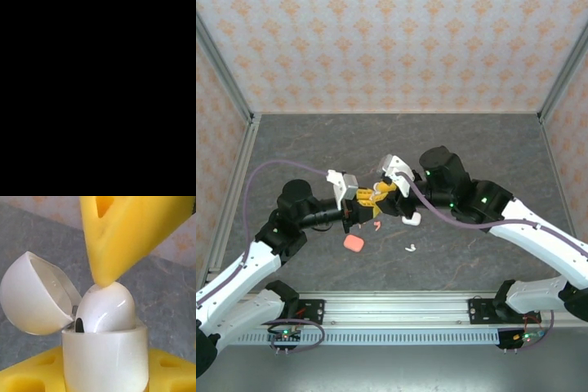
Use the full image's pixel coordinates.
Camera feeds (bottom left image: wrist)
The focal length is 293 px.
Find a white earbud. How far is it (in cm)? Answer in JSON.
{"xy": [108, 306], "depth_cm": 6.9}
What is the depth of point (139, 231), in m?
0.08
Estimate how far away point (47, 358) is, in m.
0.08
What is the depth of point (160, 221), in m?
0.09
